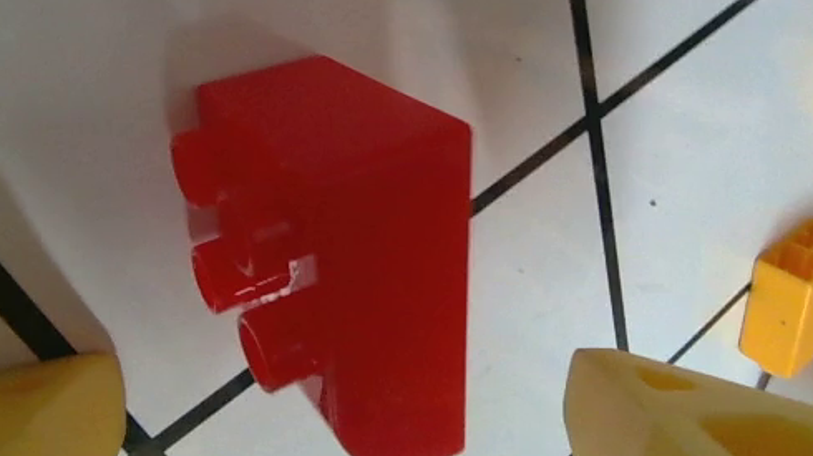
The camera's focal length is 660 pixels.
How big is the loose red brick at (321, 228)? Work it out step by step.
Physical size ~ 4.4 cm
Edge pixels: (321, 57), (321, 412)
Apparent size = 412 - 57 = 355 px
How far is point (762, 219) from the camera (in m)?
0.186
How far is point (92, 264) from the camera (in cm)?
8.4
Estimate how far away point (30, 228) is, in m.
0.079
